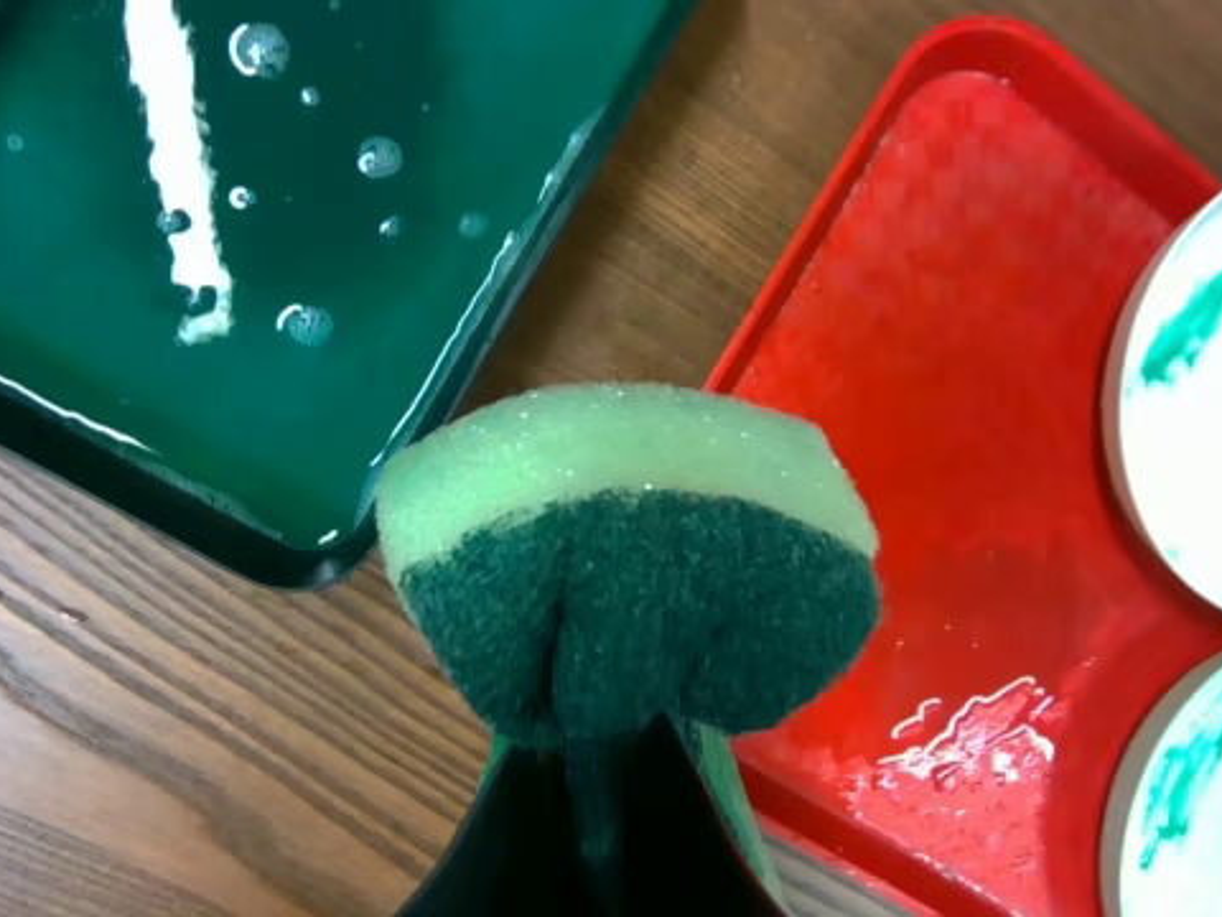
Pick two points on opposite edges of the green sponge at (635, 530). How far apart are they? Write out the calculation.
Actual size ≈ 3.9 cm
Edge pixels: (551, 747), (690, 391)
Size in pixels = sqrt((690 - 551)^2 + (747 - 391)^2) = 382 px
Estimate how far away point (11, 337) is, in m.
0.25
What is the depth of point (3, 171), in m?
0.24
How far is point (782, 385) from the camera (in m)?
0.30
